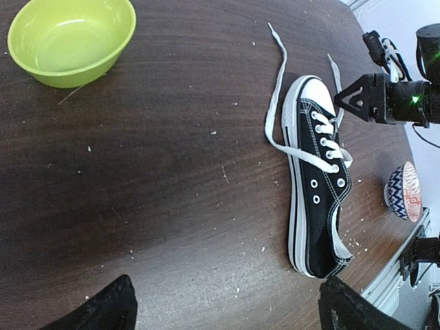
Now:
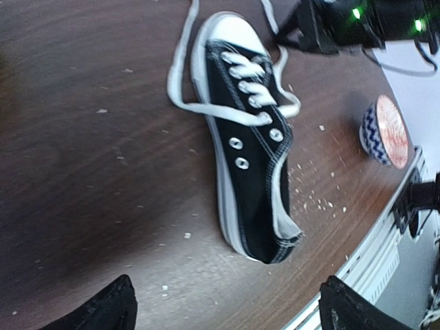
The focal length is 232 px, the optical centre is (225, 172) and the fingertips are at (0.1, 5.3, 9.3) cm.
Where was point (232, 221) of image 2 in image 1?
[300, 242]
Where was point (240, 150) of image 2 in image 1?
[315, 189]
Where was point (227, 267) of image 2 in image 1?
[285, 279]
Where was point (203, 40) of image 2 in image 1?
[296, 96]
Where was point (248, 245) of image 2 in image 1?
[309, 262]
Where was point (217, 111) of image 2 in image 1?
[306, 157]
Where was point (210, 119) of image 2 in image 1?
[295, 160]
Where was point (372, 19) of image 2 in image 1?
[425, 105]
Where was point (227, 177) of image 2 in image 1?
[302, 208]
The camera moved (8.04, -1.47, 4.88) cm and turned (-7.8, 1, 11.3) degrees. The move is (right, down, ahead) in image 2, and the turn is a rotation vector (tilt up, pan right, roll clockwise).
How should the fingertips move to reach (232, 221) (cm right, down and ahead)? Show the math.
Match in image 1: (300, 242)
Lens distortion: too large to triangulate
Depth ~ 19.0 cm
Right of the camera = (x - centre x) * depth / focal length = (232 - 225) * 19.0 / 232 = 0.6 cm
Down from the camera = (y - centre y) * depth / focal length = (221 - 172) * 19.0 / 232 = 4.0 cm
From the fingertips = (right, down, depth) - fingertips = (0.6, 4.0, 19.0) - (0.1, 5.3, 9.3) = (0.5, -1.3, 9.7) cm
Between the fingers? no
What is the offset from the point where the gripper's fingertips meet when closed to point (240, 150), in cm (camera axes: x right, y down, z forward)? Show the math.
Match in image 1: (315, 189)
Lens distortion: too large to triangulate
Depth ~ 19.1 cm
Right of the camera = (x - centre x) * depth / focal length = (240 - 225) * 19.1 / 232 = 1.2 cm
Down from the camera = (y - centre y) * depth / focal length = (150 - 172) * 19.1 / 232 = -1.8 cm
From the fingertips = (right, down, depth) - fingertips = (1.2, -1.8, 19.1) - (0.1, 5.3, 9.3) = (1.1, -7.1, 9.8) cm
Between the fingers? no
